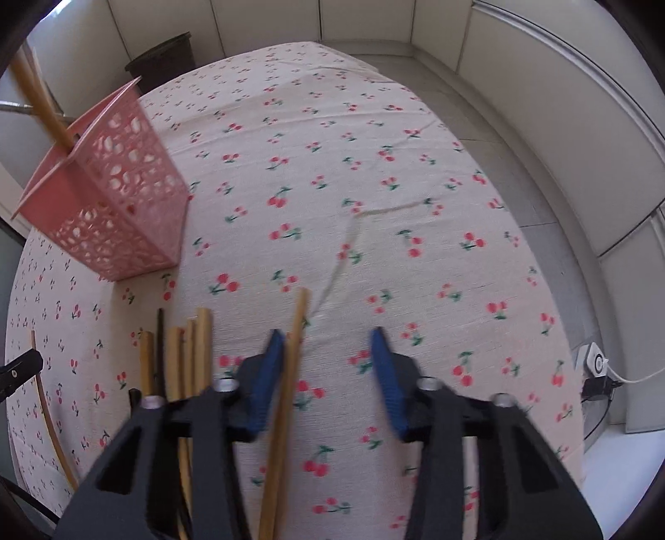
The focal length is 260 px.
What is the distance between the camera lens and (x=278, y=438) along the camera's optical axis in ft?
0.340

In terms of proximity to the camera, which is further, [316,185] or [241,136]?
[241,136]

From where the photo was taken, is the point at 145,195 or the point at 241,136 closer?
the point at 145,195

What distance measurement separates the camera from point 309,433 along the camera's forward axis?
0.344 ft

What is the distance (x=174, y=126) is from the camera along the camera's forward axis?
20.4cm

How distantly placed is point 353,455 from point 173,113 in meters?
0.357

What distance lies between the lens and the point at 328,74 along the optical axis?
22.6cm

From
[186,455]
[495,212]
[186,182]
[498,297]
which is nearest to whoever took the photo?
[186,455]

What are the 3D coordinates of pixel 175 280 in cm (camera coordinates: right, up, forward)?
(-9.5, -0.3, 13.9)

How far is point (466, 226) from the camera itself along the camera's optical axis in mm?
145

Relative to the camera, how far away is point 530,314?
0.120m

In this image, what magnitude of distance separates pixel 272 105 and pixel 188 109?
10.8 cm

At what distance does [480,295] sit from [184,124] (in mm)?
300

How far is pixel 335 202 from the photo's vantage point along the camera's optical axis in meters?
0.155

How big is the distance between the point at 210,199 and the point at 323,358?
131 millimetres

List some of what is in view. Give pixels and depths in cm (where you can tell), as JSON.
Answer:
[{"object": "loose bamboo chopstick", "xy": [291, 374], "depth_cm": 11.6}, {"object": "basket", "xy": [121, 200], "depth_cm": 8.7}, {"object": "cable", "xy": [637, 381]}, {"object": "dark bin", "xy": [164, 58]}]

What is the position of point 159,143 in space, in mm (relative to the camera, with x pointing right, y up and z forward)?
(-109, 84, 123)

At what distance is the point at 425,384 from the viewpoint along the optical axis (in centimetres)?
7.1
